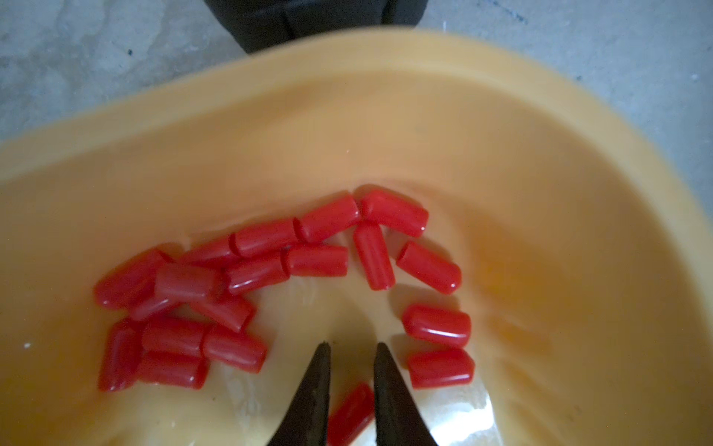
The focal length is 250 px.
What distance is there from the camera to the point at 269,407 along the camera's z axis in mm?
99

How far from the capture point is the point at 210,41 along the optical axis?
4.15 inches

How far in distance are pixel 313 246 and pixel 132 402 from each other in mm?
91

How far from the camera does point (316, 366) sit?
81mm

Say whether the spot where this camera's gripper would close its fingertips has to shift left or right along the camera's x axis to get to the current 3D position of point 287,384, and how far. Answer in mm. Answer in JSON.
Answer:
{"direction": "left", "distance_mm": 27}

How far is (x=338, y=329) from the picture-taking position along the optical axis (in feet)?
0.323

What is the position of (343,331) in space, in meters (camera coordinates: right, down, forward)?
(-0.004, 0.042, 0.098)

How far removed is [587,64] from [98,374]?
0.723ft

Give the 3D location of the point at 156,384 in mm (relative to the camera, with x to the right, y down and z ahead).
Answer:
(-78, 62, 99)

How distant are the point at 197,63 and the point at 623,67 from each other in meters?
0.177

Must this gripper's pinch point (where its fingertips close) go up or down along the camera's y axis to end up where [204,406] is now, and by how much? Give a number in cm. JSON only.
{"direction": "down", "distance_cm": 2.0}

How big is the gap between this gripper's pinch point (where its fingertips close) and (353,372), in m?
0.007

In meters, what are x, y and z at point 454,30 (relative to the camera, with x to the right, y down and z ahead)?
(0.041, -0.073, 0.103)

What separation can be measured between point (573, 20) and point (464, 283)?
4.37 inches

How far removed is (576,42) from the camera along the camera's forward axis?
0.336 feet

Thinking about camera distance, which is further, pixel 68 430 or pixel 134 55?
pixel 134 55

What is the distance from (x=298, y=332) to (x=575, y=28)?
16.1 centimetres

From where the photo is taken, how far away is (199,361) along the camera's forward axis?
0.302ft

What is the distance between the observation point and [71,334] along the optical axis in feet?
0.274

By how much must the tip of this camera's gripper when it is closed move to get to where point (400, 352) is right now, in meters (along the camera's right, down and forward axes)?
(0.018, -0.001, 0.002)

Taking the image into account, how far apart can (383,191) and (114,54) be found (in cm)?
12.8

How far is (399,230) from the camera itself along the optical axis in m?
0.092

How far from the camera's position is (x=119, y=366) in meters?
0.090

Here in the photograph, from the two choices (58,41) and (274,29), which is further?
(58,41)
